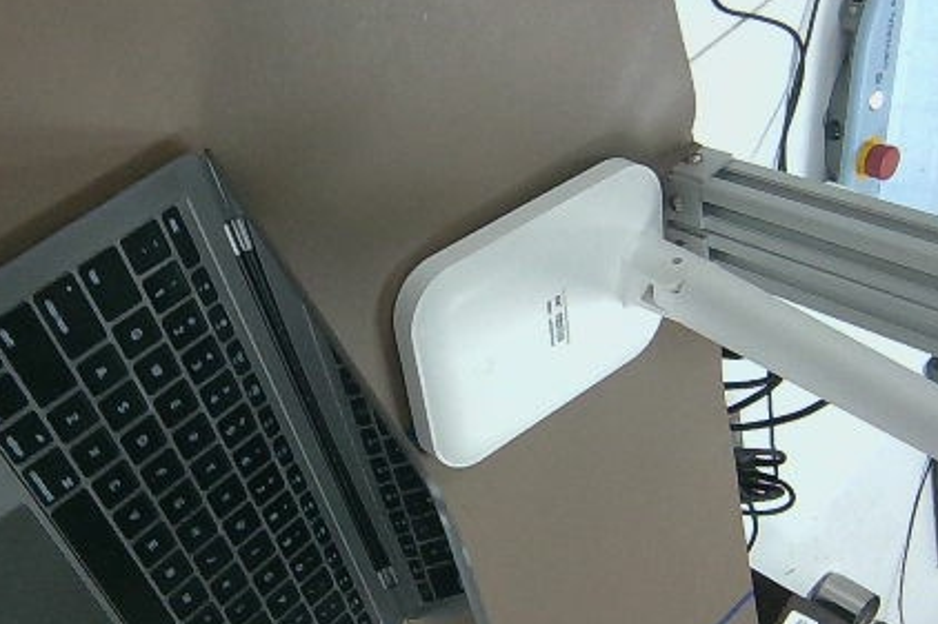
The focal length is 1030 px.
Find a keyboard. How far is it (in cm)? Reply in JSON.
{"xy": [123, 398], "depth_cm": 40.4}
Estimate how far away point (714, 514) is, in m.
0.75
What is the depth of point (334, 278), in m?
0.46
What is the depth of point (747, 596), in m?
0.84
